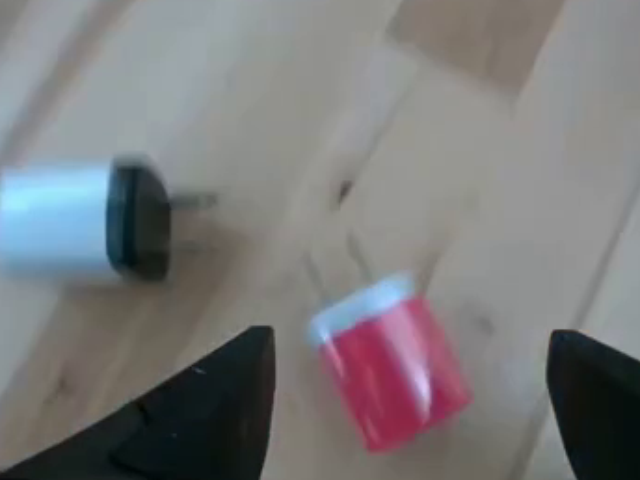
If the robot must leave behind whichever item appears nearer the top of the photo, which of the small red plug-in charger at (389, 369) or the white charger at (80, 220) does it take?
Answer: The small red plug-in charger
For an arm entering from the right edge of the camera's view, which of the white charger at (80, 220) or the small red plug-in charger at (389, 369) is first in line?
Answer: The small red plug-in charger
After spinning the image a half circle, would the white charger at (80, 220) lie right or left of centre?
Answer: Right
